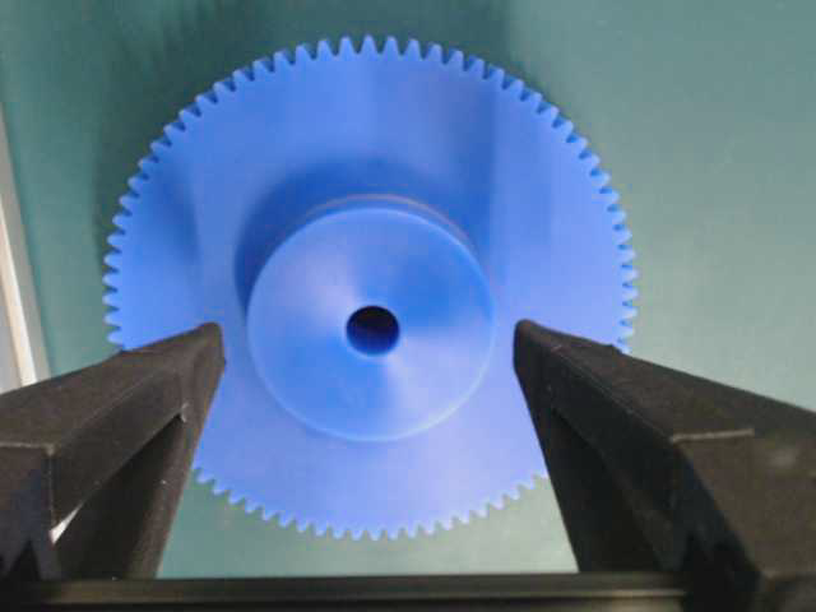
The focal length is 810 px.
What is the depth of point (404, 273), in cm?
18.3
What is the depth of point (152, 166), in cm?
18.3
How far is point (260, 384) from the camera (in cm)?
19.9
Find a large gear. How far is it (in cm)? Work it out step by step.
Pixel: (370, 166)
Edge pixels: (240, 69), (513, 498)
Size in the image = sqrt((513 - 240)^2 + (498 - 69)^2) = 508 px
Actual size ≈ 12.6 cm
Distance = focal length * actual size / size in the image = 810 * 12.6 / 508 = 20.1 cm
